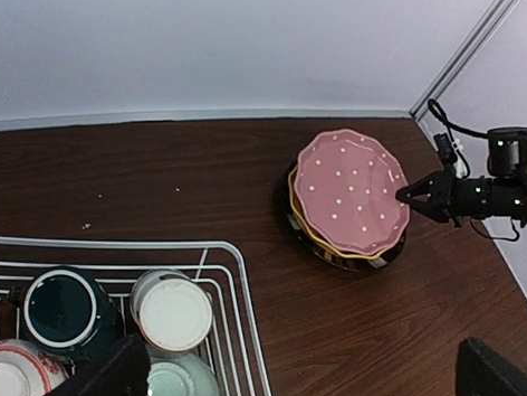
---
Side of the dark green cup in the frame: left.
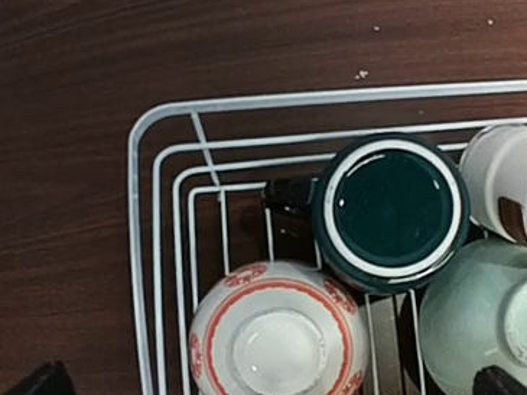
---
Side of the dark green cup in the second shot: right.
